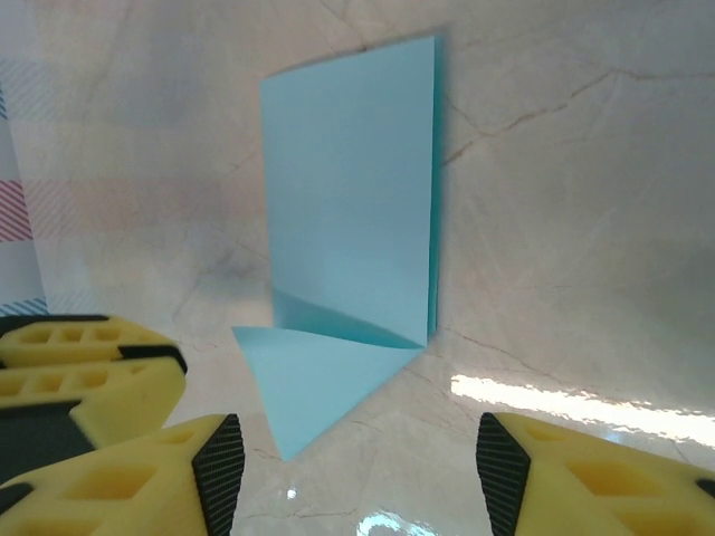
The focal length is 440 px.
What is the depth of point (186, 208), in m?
0.27
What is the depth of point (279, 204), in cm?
20.5
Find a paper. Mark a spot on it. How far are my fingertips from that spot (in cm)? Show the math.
Where the fingertips would meet: pixel (359, 435), depth ≈ 9.3 cm
Paper: pixel (346, 191), depth ≈ 17.4 cm
Forward = object depth - fingertip depth = 17.4 - 9.3 = 8.1 cm
Right of the fingertips ≈ -0.4 cm
Down from the fingertips ≈ -6.6 cm
Distance = √(forward² + right² + down²) = √(8.1² + (-0.4)² + (-6.6)²) = 10.5 cm
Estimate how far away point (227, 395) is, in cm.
27.4
